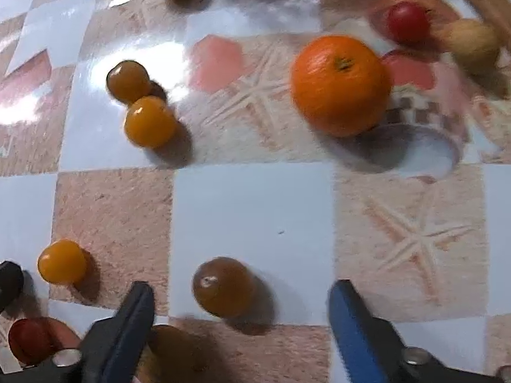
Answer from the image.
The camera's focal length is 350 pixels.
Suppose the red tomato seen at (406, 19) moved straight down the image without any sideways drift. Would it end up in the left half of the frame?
no
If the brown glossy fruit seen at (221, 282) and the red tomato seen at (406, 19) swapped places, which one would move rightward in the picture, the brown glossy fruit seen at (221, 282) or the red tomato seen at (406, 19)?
the brown glossy fruit
